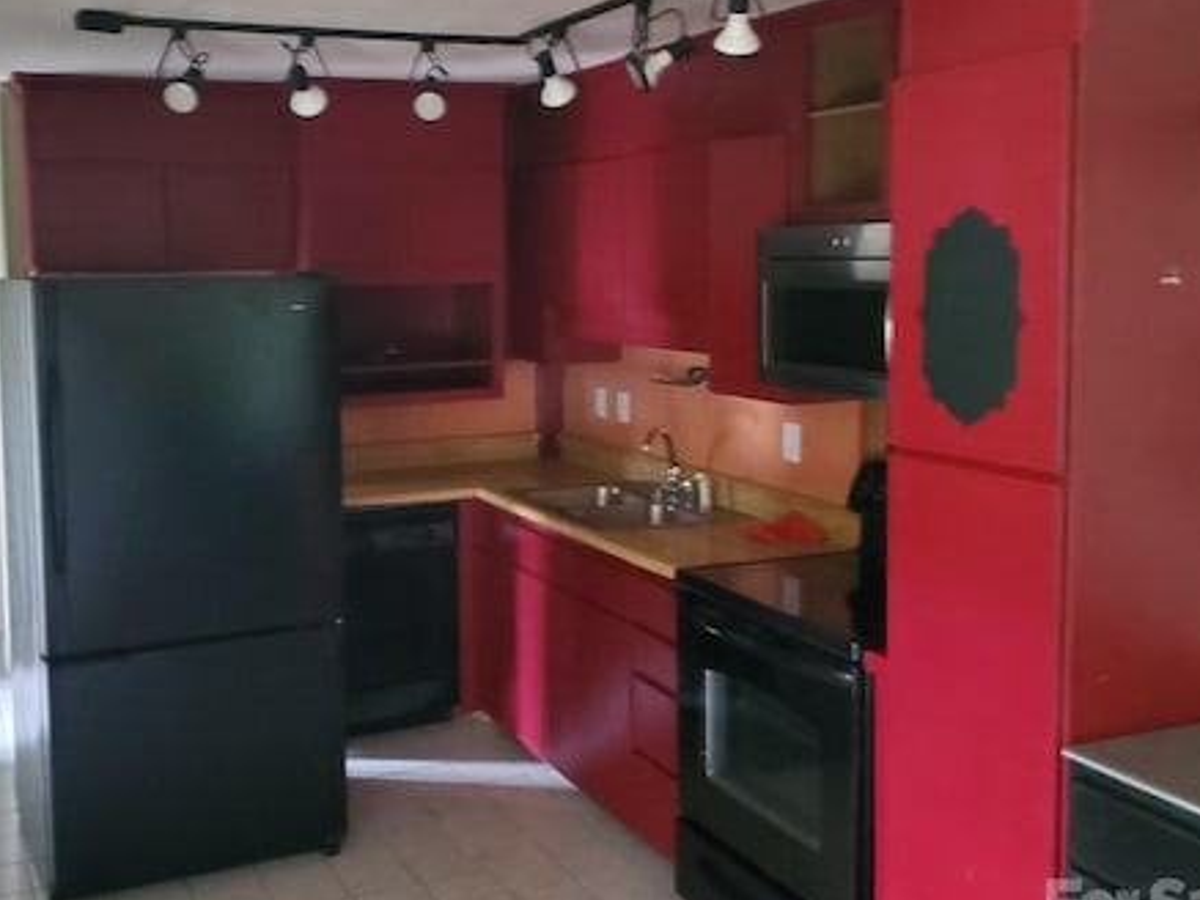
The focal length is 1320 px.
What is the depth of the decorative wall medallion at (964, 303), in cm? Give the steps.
Opposite edges: (970, 206), (970, 425)
Actual size ≈ 39.4 cm
Size in pixels = 425 - 206 = 219 px
Distance = focal length × actual size / size in pixels = 1320 × 39.4 / 219 = 237.5 cm
